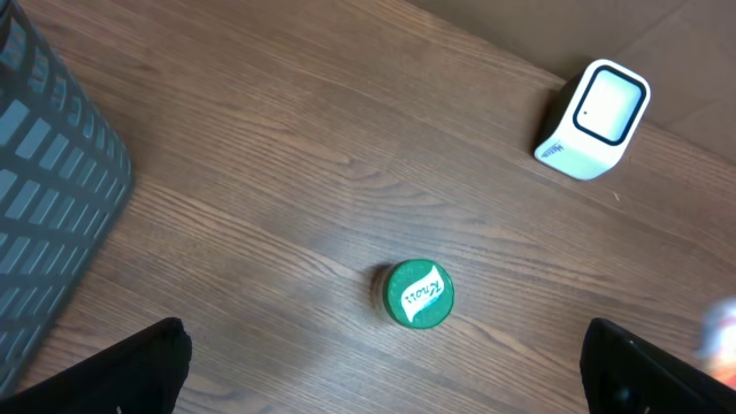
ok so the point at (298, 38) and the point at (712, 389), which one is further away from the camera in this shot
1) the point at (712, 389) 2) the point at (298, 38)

2

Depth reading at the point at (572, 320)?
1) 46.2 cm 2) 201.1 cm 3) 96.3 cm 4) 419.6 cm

1

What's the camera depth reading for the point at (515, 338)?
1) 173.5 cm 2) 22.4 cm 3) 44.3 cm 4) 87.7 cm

3

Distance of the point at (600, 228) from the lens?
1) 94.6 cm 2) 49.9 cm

2

